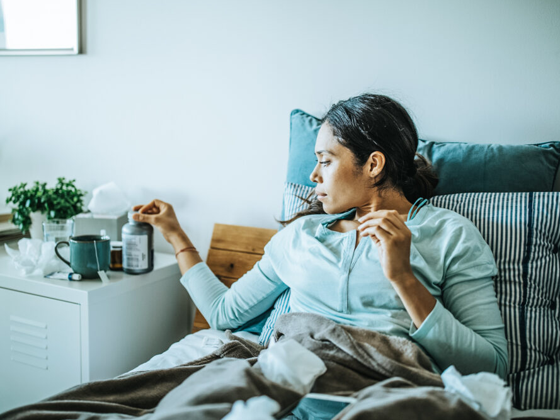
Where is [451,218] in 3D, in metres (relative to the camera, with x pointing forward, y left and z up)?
(1.08, -0.40, -0.02)

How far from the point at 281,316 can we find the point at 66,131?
142 centimetres

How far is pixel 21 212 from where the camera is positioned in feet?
5.51

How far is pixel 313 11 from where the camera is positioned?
1.50 m

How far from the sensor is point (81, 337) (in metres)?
1.31

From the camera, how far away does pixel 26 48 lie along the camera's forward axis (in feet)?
6.32

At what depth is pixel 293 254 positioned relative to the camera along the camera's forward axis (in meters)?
1.15

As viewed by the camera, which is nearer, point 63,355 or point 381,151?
point 381,151

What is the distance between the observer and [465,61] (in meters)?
1.36

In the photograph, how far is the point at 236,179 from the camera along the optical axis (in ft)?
5.51

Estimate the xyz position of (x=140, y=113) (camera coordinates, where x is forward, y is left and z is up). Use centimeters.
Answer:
(181, 55, 38)

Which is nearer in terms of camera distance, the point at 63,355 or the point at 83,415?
the point at 83,415

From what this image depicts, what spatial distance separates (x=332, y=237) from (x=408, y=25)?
74 cm

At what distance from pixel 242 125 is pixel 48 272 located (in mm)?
796

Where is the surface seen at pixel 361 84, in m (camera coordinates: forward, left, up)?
(1.48, -0.26, 0.41)

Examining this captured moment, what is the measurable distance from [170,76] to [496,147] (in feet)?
3.83

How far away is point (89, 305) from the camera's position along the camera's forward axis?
1289mm

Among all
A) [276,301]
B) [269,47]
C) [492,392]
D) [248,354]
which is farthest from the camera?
[269,47]

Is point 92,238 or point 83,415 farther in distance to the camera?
point 92,238

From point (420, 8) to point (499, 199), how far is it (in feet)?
2.11

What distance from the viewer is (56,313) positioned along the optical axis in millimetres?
1327

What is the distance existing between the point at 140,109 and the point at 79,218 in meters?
0.50

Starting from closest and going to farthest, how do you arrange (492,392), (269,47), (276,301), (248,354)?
(492,392), (248,354), (276,301), (269,47)
